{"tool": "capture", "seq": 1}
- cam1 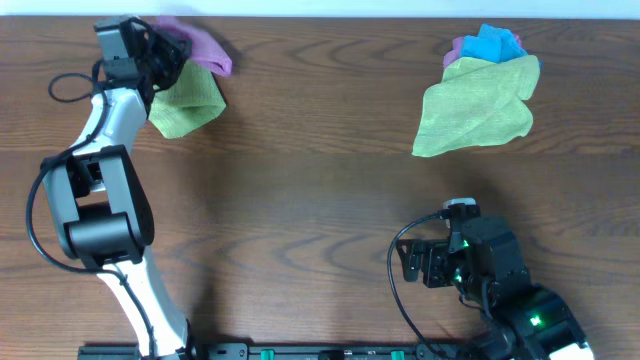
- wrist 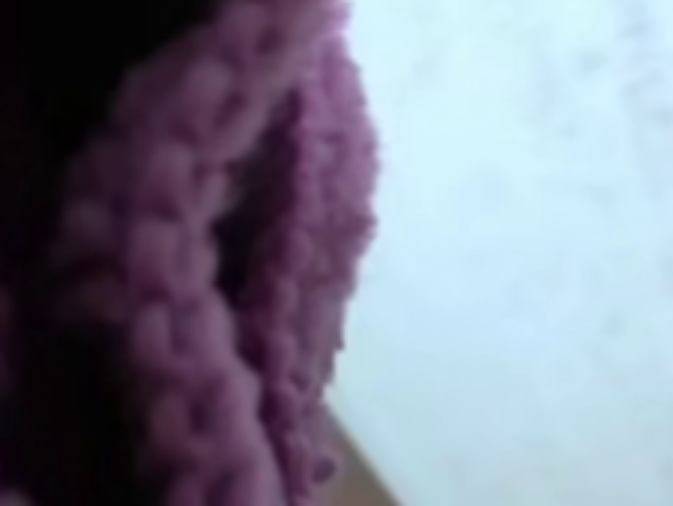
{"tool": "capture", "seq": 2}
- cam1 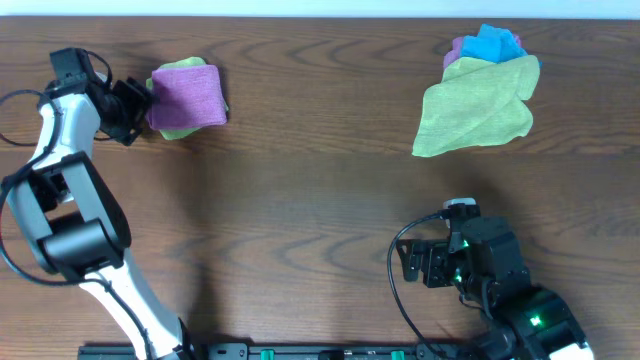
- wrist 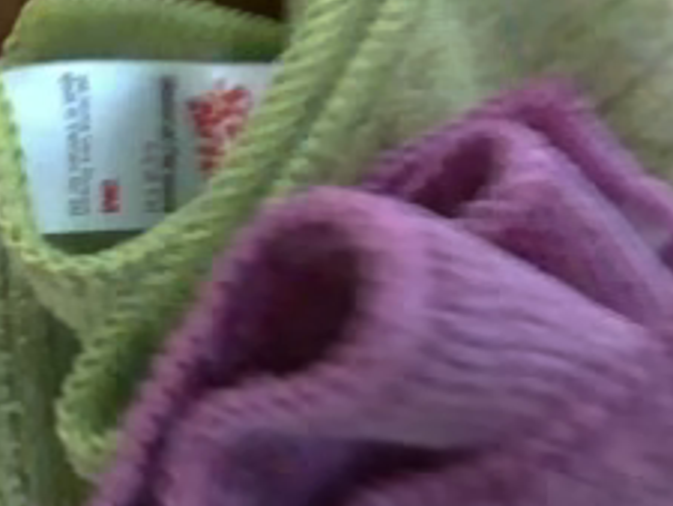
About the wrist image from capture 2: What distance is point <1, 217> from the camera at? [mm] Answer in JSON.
{"estimate_mm": 106}
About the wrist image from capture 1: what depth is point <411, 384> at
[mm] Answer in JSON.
{"estimate_mm": 451}
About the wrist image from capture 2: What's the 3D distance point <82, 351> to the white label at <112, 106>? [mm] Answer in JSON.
{"estimate_mm": 30}
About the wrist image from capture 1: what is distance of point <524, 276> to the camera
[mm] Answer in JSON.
{"estimate_mm": 391}
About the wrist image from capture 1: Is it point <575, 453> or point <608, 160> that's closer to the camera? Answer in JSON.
{"estimate": "point <608, 160>"}
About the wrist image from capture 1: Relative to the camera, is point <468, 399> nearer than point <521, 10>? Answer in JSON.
{"estimate": false}
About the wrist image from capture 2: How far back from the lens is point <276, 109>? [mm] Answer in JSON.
{"estimate_mm": 119}
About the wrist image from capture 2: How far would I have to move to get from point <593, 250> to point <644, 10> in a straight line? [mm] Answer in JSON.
{"estimate_mm": 57}
